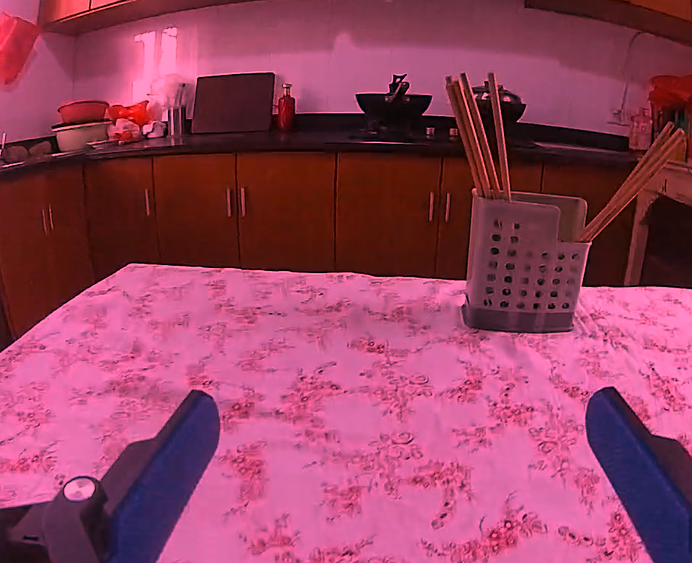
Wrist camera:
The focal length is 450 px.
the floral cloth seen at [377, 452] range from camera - 11.5 inches
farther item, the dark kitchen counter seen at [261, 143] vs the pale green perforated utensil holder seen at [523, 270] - the dark kitchen counter
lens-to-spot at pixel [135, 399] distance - 13.3 inches
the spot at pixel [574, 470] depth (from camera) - 10.2 inches
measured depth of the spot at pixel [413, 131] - 67.7 inches
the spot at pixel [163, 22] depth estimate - 77.2 inches
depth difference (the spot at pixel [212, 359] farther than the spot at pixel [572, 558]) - 8.5 inches
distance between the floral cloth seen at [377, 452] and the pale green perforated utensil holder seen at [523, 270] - 9.9 inches
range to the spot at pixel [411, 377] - 15.0 inches
